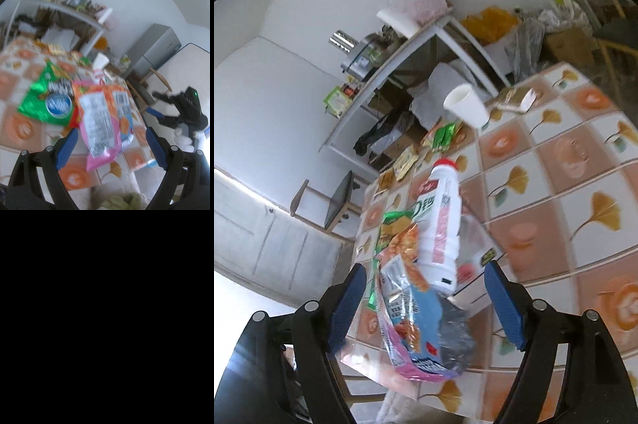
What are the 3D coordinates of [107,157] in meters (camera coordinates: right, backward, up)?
(0.004, -0.185, -0.107)

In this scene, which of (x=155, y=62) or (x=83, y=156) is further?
(x=155, y=62)

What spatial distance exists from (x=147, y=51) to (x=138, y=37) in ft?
2.12

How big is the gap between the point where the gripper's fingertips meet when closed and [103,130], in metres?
0.06

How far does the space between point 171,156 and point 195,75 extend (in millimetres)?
1849

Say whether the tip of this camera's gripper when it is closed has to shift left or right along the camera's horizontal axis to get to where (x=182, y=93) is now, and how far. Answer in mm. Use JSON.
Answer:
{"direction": "right", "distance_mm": 159}

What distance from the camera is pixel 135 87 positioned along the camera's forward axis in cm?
112.6

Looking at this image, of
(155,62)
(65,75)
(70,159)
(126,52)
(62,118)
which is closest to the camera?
(70,159)

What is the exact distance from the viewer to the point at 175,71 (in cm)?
143.8

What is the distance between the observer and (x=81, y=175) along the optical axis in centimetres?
15.3

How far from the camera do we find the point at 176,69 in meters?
1.44

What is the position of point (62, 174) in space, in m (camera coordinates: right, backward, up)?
(-0.077, -0.134, -0.124)

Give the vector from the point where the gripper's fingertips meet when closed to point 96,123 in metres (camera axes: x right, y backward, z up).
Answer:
(-0.024, -0.059, -0.003)

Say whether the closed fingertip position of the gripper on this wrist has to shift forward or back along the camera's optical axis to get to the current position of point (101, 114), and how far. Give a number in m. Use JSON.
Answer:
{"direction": "forward", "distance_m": 0.067}

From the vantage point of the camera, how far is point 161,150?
6.9 centimetres

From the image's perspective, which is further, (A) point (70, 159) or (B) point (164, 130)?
(B) point (164, 130)

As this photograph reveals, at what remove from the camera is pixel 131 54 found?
198.7 centimetres

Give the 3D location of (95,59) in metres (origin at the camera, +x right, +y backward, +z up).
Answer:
(-0.053, -0.501, 0.244)

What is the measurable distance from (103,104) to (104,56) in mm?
412

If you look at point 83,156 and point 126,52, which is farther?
point 126,52

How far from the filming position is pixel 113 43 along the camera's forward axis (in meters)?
1.94

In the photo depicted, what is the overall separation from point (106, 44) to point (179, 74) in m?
1.47

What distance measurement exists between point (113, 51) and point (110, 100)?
2258 millimetres

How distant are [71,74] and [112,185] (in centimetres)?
38.5

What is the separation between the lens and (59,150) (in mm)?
70

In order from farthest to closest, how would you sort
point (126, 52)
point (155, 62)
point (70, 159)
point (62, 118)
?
1. point (126, 52)
2. point (155, 62)
3. point (62, 118)
4. point (70, 159)

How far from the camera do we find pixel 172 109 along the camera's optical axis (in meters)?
1.27
